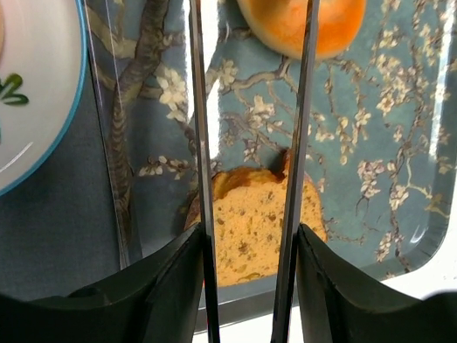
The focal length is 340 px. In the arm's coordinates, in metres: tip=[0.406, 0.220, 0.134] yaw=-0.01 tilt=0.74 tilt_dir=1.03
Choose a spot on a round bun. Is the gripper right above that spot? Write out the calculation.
Round bun: at (295, 17)
Going straight down, the gripper lands at: (191, 177)
Offset right in the picture ~ 0.059 m
Offset up in the picture ~ 0.104 m
Picture right, in the arm's axes = (cos(yaw), sin(yaw)) = (cos(-0.01), sin(-0.01)) = (1.000, -0.010)
Picture up, in the arm's axes = (-sin(yaw), cos(yaw)) = (0.010, 1.000)
Move = offset right * picture right + offset up * picture up = 0.059 * (1.000, -0.010) + 0.104 * (0.010, 1.000) = (0.060, 0.103) m
Target = tip + move = (0.406, 0.220) + (0.060, 0.103) = (0.466, 0.323) m
Length of the move = sqrt(0.060**2 + 0.103**2) = 0.119 m
Lined up (within 0.02 m)? 0.119 >= 0.02, so no
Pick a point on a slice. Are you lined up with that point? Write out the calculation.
Slice: at (247, 231)
Going straight down, the gripper lands at: (191, 177)
Offset right in the picture ~ 0.034 m
Offset up in the picture ~ -0.040 m
Picture right, in the arm's axes = (cos(yaw), sin(yaw)) = (cos(-0.01), sin(-0.01)) = (1.000, -0.010)
Picture up, in the arm's axes = (-sin(yaw), cos(yaw)) = (0.010, 1.000)
Move = offset right * picture right + offset up * picture up = 0.034 * (1.000, -0.010) + (-0.040) * (0.010, 1.000) = (0.034, -0.040) m
Target = tip + move = (0.406, 0.220) + (0.034, -0.040) = (0.440, 0.180) m
Length of the move = sqrt(0.034**2 + (-0.040)**2) = 0.052 m
Lined up (within 0.02 m)? 0.052 >= 0.02, so no
